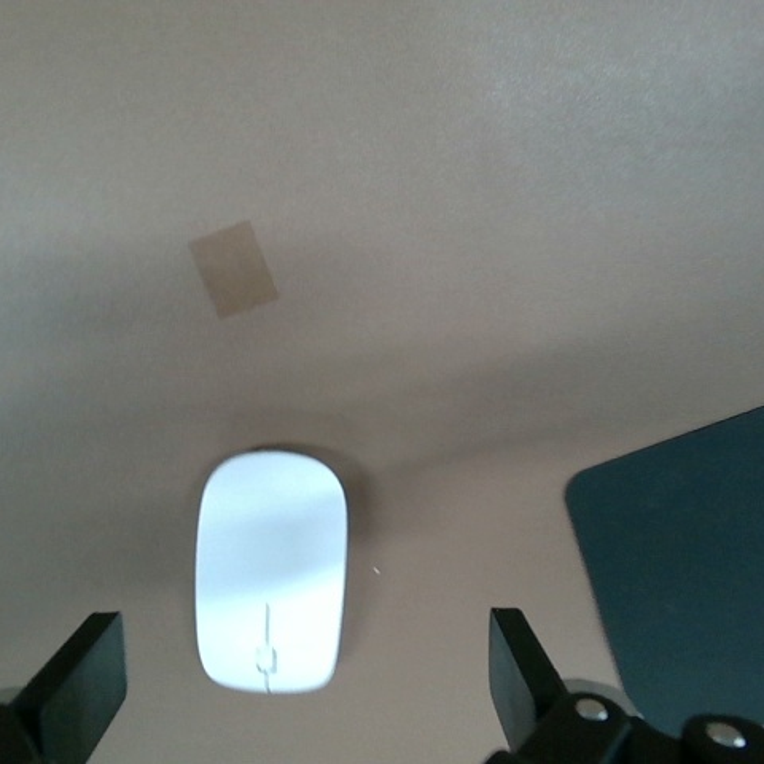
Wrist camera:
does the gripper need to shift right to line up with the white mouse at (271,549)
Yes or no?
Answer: no
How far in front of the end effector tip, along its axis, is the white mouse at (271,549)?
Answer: 3.1 inches
